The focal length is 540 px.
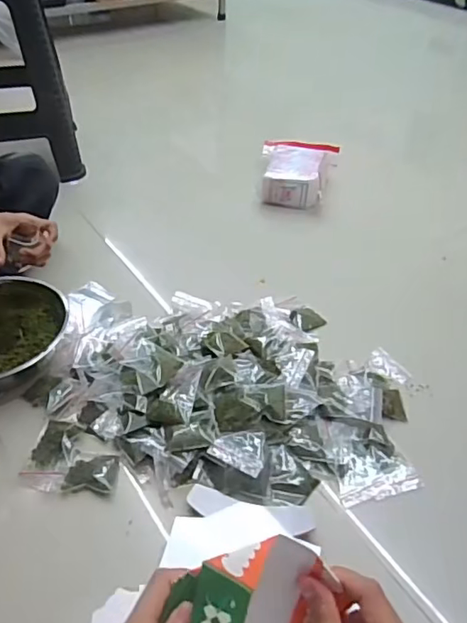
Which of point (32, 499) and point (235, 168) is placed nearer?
point (32, 499)

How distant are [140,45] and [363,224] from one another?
133.7 centimetres

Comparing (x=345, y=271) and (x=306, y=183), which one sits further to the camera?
(x=345, y=271)

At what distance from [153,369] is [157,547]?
236 mm

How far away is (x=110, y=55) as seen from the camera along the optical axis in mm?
2485

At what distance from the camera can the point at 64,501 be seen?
2.269 ft

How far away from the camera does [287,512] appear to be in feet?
2.17

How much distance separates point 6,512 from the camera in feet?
2.23

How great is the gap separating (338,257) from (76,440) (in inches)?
71.97

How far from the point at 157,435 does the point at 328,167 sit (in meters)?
0.87

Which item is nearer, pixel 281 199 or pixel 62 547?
pixel 62 547

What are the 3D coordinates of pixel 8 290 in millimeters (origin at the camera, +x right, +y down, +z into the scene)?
(-377, -34, 899)

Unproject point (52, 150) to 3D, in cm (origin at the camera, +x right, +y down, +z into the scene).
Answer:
(-42.0, -37.3, 124.2)

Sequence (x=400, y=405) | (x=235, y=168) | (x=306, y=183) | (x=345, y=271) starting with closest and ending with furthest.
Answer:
(x=400, y=405), (x=306, y=183), (x=345, y=271), (x=235, y=168)

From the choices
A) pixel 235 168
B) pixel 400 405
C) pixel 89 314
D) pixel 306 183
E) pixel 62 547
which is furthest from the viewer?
pixel 235 168

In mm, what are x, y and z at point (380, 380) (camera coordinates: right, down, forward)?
(229, 107, 841)

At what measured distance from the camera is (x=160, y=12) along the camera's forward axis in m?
2.48

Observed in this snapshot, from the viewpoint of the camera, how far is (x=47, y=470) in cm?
71.7

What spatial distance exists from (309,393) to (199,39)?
2.30 meters

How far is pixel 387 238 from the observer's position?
98.29 inches

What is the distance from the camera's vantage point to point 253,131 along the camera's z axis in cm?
249.0

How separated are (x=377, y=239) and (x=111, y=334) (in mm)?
1831

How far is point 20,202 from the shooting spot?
95.6 centimetres
